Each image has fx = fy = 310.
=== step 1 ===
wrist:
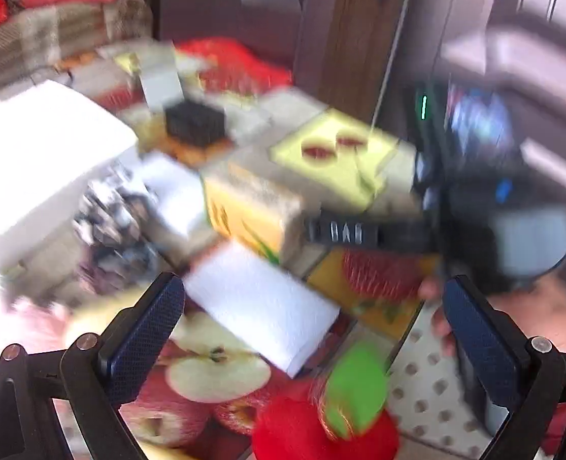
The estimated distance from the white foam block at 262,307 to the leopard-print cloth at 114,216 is 122mm.
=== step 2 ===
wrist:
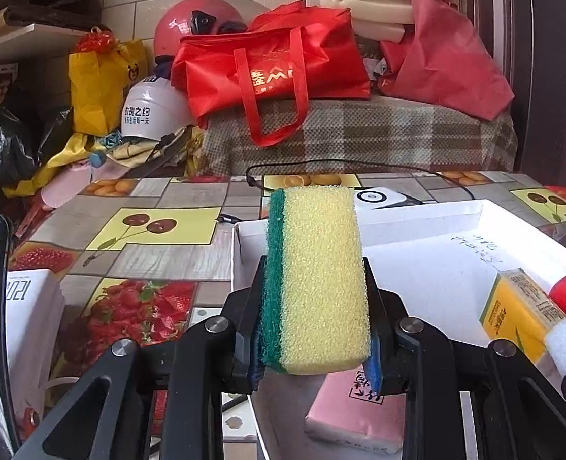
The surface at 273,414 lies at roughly 158mm from the camera.
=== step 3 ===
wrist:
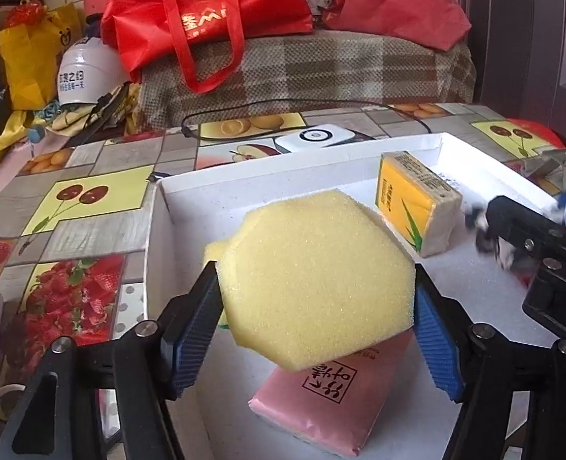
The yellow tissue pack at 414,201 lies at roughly 198mm from the camera.
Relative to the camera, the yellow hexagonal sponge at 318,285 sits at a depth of 95mm.
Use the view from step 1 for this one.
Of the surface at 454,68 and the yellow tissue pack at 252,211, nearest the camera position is the yellow tissue pack at 252,211.
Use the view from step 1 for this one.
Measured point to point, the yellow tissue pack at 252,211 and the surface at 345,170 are 152mm apart.
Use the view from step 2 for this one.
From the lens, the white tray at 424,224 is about 317mm away.
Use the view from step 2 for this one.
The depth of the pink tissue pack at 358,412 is 129mm.
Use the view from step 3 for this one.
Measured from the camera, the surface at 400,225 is 222mm away.
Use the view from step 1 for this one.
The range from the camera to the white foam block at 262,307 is 189mm.
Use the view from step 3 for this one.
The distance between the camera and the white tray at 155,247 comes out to 186mm.
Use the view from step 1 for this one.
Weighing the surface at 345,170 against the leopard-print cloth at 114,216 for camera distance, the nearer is the leopard-print cloth at 114,216.
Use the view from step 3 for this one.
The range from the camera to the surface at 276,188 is 268mm.
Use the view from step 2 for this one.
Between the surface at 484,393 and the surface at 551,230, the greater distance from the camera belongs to the surface at 551,230.
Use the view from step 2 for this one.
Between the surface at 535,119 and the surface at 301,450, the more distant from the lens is the surface at 535,119.
